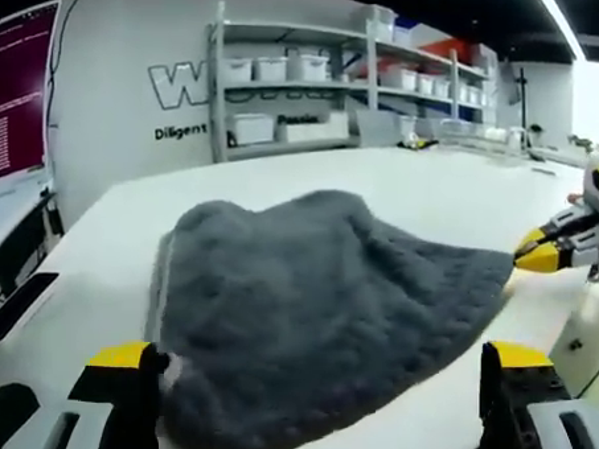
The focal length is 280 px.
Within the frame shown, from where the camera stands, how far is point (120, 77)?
1.967 meters

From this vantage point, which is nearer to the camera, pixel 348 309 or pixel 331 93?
pixel 348 309

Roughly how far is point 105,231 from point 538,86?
7464 mm

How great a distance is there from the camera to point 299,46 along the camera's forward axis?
2684 mm

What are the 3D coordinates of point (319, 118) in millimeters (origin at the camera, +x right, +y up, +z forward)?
(210, 1188, 2985)

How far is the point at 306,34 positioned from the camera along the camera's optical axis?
2336 mm

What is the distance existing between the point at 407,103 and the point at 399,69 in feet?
2.971

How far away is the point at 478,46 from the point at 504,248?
5695 mm

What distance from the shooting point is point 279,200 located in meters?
0.556

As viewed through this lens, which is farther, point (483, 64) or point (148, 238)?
point (483, 64)

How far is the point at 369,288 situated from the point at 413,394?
11.0 centimetres

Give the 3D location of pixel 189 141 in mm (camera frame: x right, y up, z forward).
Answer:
(-1078, 800, 2521)

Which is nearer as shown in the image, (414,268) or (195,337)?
(195,337)

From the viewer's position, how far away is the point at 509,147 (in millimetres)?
935

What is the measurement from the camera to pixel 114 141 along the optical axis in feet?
6.980

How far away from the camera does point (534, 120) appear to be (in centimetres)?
436.7

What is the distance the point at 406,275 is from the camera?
0.810 feet
